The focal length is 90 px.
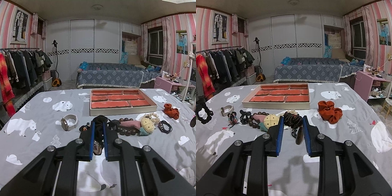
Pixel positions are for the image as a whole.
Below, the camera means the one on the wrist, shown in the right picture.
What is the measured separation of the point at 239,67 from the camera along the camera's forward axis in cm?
203.2

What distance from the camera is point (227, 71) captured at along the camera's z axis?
1.529 meters

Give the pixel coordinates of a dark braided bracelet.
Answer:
(292, 119)

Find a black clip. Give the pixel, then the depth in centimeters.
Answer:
(245, 117), 34.3 centimeters

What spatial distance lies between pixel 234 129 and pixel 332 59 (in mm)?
3494

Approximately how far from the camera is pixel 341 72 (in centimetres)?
160.4

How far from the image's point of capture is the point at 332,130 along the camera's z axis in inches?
10.76

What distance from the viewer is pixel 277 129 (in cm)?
9.0

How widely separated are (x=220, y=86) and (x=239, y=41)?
1.976 metres

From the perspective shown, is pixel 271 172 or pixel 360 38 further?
pixel 360 38

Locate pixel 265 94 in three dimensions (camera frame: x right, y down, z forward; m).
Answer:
(-0.176, -0.022, 0.551)

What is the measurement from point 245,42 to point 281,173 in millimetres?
4106

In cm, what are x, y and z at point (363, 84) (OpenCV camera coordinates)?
(133.1, -24.7, 139.8)

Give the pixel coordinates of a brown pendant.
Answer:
(299, 135)

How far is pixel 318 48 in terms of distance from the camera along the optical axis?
10.335 ft

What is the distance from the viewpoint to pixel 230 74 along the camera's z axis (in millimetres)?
1714

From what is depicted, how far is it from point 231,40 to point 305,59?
2658 millimetres

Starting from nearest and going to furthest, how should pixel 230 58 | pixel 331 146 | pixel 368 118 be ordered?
pixel 331 146 < pixel 368 118 < pixel 230 58

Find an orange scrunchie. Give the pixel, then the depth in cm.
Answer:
(329, 110), 31.4 cm

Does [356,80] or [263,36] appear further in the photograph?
[263,36]

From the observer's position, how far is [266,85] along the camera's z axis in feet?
2.026
